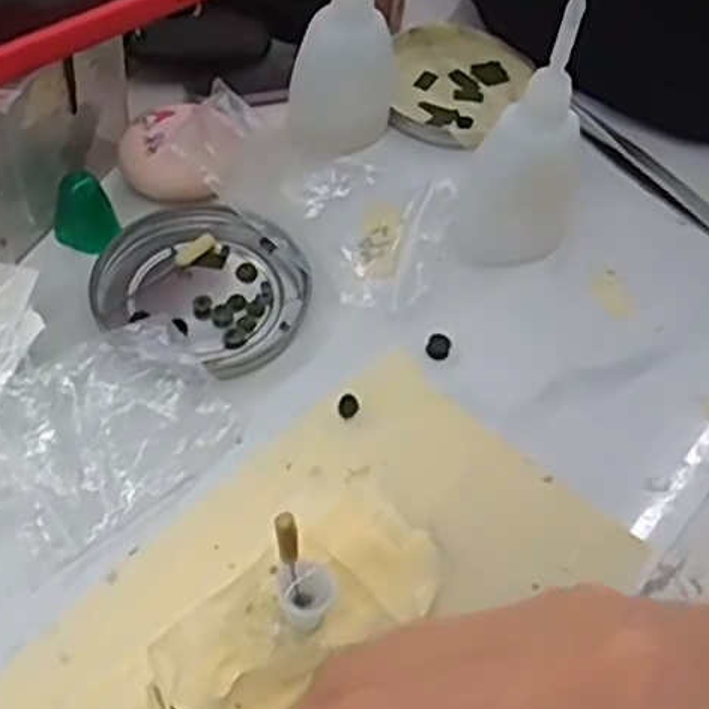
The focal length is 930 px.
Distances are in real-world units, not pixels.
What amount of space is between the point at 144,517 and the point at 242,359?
6.7 centimetres

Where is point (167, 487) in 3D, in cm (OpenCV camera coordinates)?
(-6.0, 4.3, 29.9)

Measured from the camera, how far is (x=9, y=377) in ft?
0.971

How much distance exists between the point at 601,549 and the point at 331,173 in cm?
18.4

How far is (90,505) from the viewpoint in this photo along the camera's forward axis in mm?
288

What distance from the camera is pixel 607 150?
41.2 cm

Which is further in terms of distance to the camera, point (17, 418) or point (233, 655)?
point (17, 418)

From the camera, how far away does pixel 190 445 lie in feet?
1.010

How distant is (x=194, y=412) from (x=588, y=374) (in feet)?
0.471

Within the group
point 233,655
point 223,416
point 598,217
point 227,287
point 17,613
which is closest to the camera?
point 233,655

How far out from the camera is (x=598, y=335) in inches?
14.08

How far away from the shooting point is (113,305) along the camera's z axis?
13.36 inches

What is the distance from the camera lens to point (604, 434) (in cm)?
33.0

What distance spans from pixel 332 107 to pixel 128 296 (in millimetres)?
119

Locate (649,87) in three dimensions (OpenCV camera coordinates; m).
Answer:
(0.133, -0.120, 0.417)

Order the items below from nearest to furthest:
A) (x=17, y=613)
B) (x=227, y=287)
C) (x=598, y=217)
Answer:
(x=17, y=613) < (x=227, y=287) < (x=598, y=217)

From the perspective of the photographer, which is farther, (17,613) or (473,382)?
(473,382)

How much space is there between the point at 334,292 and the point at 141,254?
0.251 ft

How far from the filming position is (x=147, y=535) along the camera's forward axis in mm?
291

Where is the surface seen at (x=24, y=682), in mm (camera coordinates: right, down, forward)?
(-92, 92, 262)

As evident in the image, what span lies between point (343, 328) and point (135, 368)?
7.9 cm

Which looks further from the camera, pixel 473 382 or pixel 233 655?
pixel 473 382

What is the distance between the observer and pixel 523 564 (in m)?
0.298
